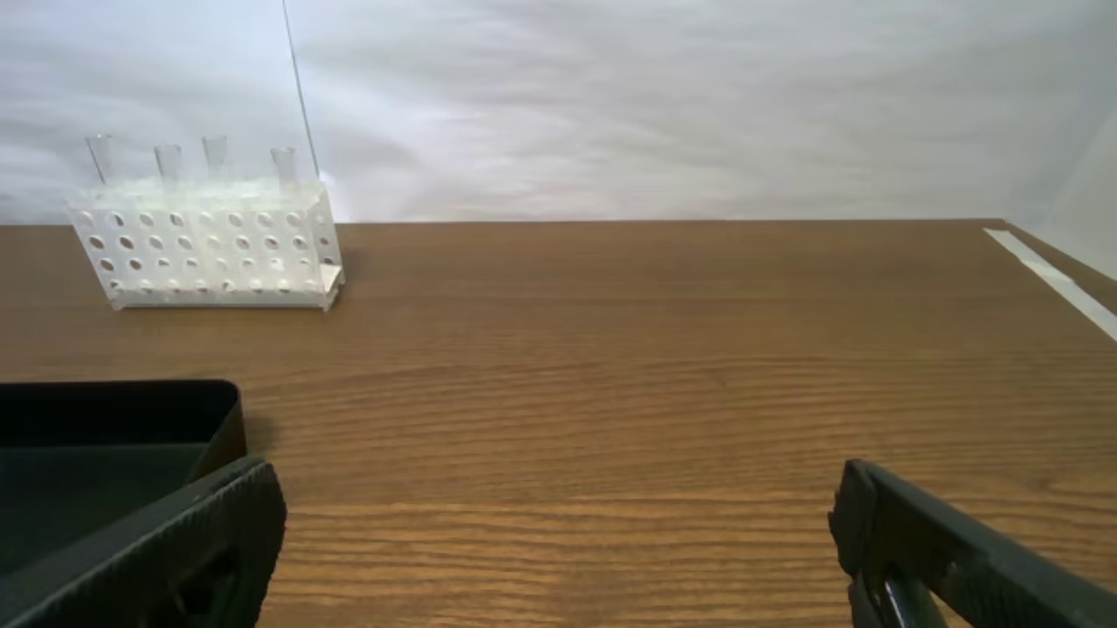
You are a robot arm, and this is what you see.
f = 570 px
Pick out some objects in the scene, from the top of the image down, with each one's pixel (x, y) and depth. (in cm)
- clear test tube: [98, 145], 55.7 cm
- clear test tube: [215, 149], 55.9 cm
- clear test tube: [283, 157], 53.3 cm
- clear test tube: [168, 159], 53.8 cm
- white test tube rack: [171, 241], 45.1 cm

